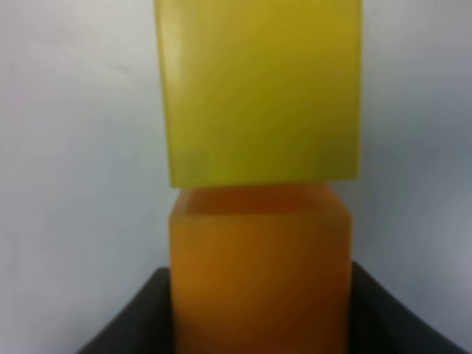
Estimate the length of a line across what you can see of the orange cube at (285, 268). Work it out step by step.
True size ≈ 4.0 cm
Edges: (171, 268), (351, 268)
Size in the image = 351 − 171 = 180 px
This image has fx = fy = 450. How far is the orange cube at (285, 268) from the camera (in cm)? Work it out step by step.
Distance from the camera = focal length × true size / size in the image = 450 × 4.0 / 180 = 10.0 cm
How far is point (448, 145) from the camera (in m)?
0.13
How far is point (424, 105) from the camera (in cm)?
12.9
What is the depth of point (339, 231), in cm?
9.9
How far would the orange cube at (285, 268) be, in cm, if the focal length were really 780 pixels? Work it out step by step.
Distance from the camera = focal length × true size / size in the image = 780 × 4.0 / 180 = 17.3 cm
